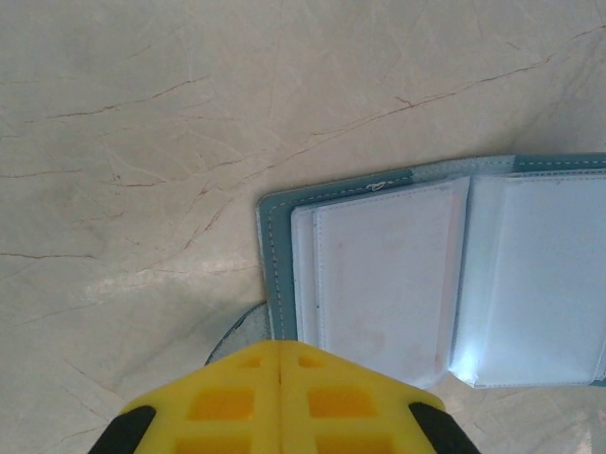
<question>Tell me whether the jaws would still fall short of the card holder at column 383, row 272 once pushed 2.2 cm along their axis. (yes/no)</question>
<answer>yes</answer>
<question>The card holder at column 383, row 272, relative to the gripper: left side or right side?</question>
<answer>right</answer>
